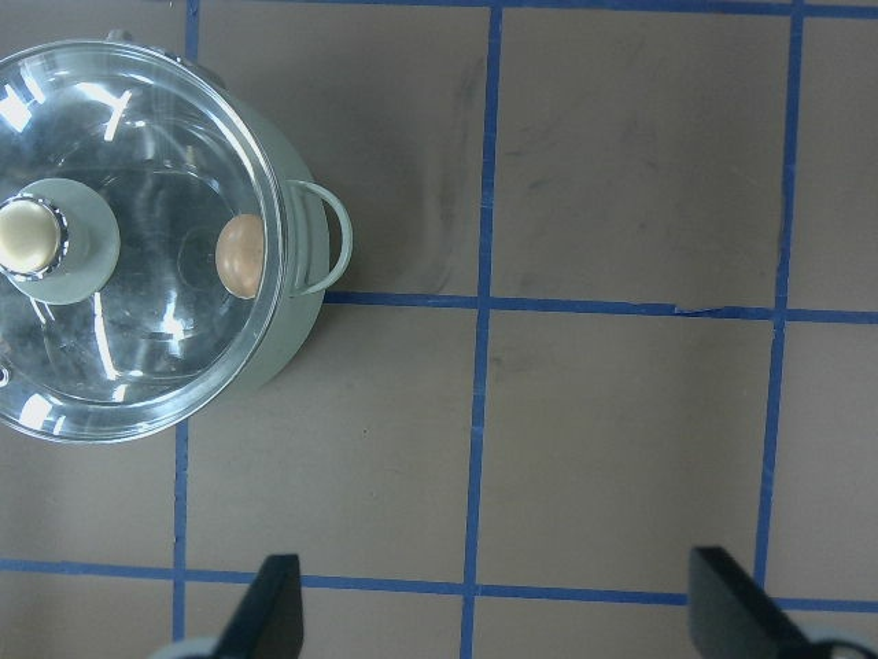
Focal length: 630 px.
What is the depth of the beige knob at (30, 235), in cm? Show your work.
Actual size ≈ 3.5 cm
Edges: (30, 201), (30, 272)
Size in the image = 272 - 201 = 71 px
Depth = focal length × actual size / size in the image = 630 × 3.5 / 71 = 31.1 cm
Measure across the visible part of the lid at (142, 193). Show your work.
Actual size ≈ 23.3 cm
Edges: (142, 47), (142, 434)
Size in the image = 434 - 47 = 387 px
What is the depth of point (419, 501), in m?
0.522
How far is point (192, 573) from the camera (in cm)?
53.0
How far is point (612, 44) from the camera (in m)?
0.496
